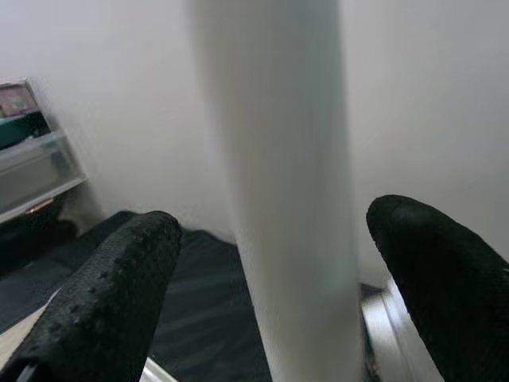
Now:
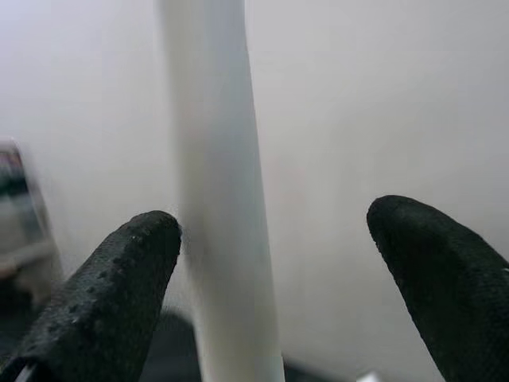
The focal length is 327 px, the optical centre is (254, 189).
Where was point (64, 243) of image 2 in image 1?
[93, 174]
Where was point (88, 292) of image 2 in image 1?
on the gripper
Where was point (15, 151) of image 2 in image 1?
[25, 85]
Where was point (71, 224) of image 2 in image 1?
[94, 155]
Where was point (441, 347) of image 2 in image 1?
on the gripper
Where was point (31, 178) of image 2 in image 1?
[47, 112]
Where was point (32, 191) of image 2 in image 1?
[51, 125]
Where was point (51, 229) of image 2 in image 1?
[78, 161]
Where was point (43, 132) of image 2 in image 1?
[46, 60]
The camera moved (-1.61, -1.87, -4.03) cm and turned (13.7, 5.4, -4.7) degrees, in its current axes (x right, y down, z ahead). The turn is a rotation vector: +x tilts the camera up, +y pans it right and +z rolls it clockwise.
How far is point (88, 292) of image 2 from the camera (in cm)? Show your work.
Match in image 1: it moves with the camera, so can't triangulate
Depth ≈ 5.8 cm
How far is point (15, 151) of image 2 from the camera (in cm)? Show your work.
Match in image 1: (25, 85)
Lens distortion: small
Without the rotation = (25, 85) rotated by (-13.7, -5.4, 4.7) degrees = (-3, 142)
Shift in x = -3 − 15 = -18 px
Pixels from centre = -3 − 254 = -257 px
Depth = (focal length × move right − pixels from centre × move ahead) / shift = (327 × (-1.61) − (-257) × (-4.03)) / (-18) = (-526.47 − 1035.71) / (-18) = -1562.18 / (-18) = 86.8 cm
